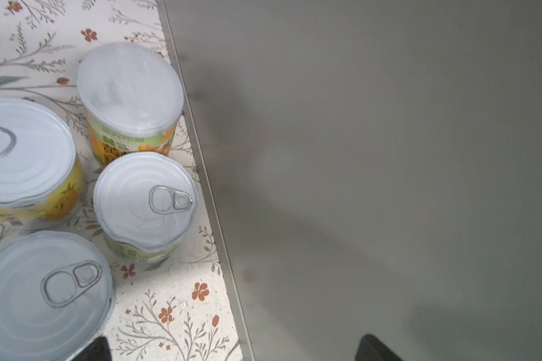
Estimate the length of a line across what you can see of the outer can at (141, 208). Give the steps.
Real size ≈ 7.4 cm
Edge pixels: (100, 224), (195, 188)
Size in pixels = √((195 − 100)² + (224 − 188)²) = 102 px
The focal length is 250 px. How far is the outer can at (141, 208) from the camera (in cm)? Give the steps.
Distance from the camera = focal length × real size / size in pixels = 250 × 7.4 / 102 = 18.1 cm
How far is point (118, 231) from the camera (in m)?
0.178
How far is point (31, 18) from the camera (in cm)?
26.7
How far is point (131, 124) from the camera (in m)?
0.181
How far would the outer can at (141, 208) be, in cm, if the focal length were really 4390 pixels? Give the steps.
Distance from the camera = focal length × real size / size in pixels = 4390 × 7.4 / 102 = 318.5 cm
